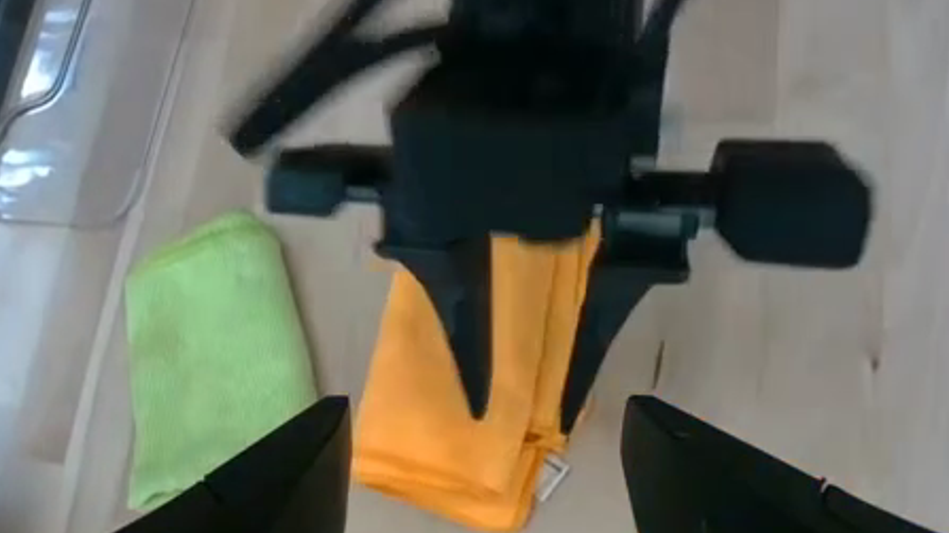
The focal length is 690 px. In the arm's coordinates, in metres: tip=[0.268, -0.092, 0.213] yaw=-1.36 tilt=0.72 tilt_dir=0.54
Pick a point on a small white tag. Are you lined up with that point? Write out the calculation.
Small white tag: at (555, 470)
Going straight down, the gripper lands at: (582, 515)
Offset right in the picture ≈ -0.012 m
Offset up in the picture ≈ 0.020 m
Picture right, in the arm's axes = (cos(yaw), sin(yaw)) = (cos(-1.36), sin(-1.36)) = (0.209, -0.978)
Picture up, in the arm's axes = (-sin(yaw), cos(yaw)) = (0.978, 0.209)
Move = offset right × picture right + offset up × picture up = -0.012 × (0.209, -0.978) + 0.020 × (0.978, 0.209) = (0.017, 0.016) m
Goal = tip + move = (0.268, -0.092) + (0.017, 0.016) = (0.285, -0.076) m
Distance to move = √(0.017² + 0.016²) = 0.023 m
Lined up (within 0.02 m)? 0.023 ≥ 0.02, so no
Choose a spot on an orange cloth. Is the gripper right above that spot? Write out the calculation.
Orange cloth: at (446, 461)
Going straight down, the gripper lands at: (582, 515)
Offset right in the picture ≈ -0.059 m
Offset up in the picture ≈ 0.023 m
Picture right, in the arm's axes = (cos(yaw), sin(yaw)) = (cos(-1.36), sin(-1.36)) = (0.209, -0.978)
Picture up, in the arm's axes = (-sin(yaw), cos(yaw)) = (0.978, 0.209)
Move = offset right × picture right + offset up × picture up = -0.059 × (0.209, -0.978) + 0.023 × (0.978, 0.209) = (0.010, 0.063) m
Goal = tip + move = (0.268, -0.092) + (0.010, 0.063) = (0.278, -0.029) m
Distance to move = √(0.010² + 0.063²) = 0.064 m
Lined up (within 0.02 m)? 0.064 ≥ 0.02, so no
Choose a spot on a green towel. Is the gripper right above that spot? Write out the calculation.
Green towel: at (219, 364)
Going straight down, the gripper lands at: (582, 515)
Offset right in the picture ≈ -0.188 m
Offset up in the picture ≈ 0.081 m
Picture right, in the arm's axes = (cos(yaw), sin(yaw)) = (cos(-1.36), sin(-1.36)) = (0.209, -0.978)
Picture up, in the arm's axes = (-sin(yaw), cos(yaw)) = (0.978, 0.209)
Move = offset right × picture right + offset up × picture up = -0.188 × (0.209, -0.978) + 0.081 × (0.978, 0.209) = (0.040, 0.201) m
Goal = tip + move = (0.268, -0.092) + (0.040, 0.201) = (0.308, 0.109) m
Distance to move = √(0.040² + 0.201²) = 0.205 m
Lined up (within 0.02 m)? 0.205 ≥ 0.02, so no
